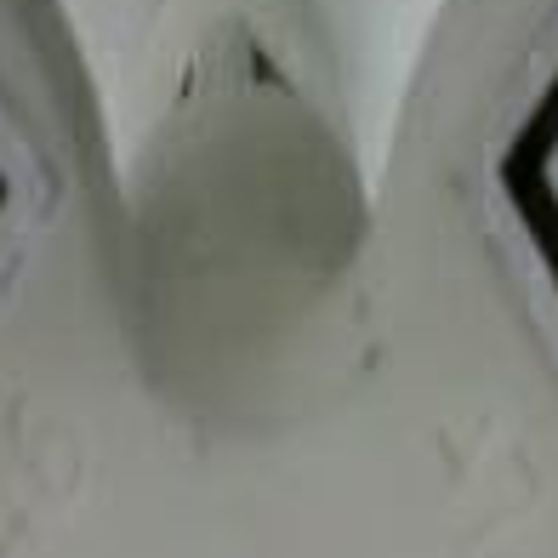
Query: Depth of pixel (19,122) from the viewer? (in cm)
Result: Roughly 6.4 cm
